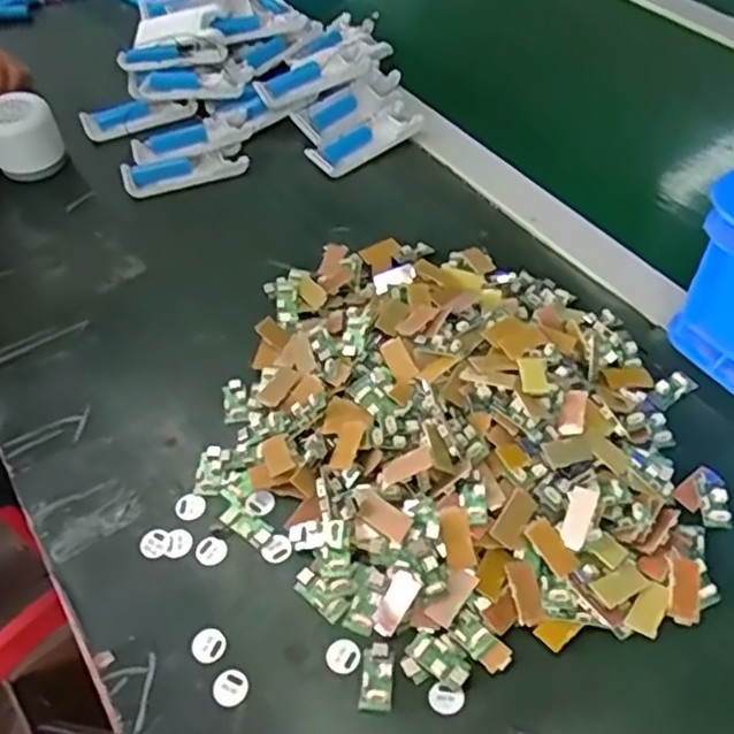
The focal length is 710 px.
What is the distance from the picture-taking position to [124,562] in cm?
40.6

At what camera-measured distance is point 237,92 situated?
2.324 feet

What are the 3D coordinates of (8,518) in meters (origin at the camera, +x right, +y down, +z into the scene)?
(-0.615, 0.260, 1.222)

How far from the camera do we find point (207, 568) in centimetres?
40.1

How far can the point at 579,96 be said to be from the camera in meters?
1.12

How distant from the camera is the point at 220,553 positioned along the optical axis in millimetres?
406

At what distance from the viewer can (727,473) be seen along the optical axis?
42.6cm

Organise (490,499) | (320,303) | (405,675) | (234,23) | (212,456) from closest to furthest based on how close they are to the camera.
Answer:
1. (405,675)
2. (490,499)
3. (212,456)
4. (320,303)
5. (234,23)

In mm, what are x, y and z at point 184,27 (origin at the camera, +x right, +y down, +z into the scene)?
(-208, -388, 812)

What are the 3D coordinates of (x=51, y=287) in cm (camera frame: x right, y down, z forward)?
(-26.1, -6.6, 58.7)

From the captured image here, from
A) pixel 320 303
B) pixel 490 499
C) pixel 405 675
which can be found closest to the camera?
pixel 405 675

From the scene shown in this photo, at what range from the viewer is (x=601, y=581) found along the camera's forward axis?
14.65 inches

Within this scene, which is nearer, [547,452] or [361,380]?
[547,452]

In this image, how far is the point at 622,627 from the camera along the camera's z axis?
36.0cm

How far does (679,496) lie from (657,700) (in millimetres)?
120

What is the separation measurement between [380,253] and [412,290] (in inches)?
2.67

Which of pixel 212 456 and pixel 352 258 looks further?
pixel 352 258

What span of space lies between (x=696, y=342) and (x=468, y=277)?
0.16 metres

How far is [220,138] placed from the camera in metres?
0.67

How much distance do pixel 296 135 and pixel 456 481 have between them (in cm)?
41.7

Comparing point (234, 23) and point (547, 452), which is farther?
point (234, 23)

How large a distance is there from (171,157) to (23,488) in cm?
34.2

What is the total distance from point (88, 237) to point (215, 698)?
0.41m
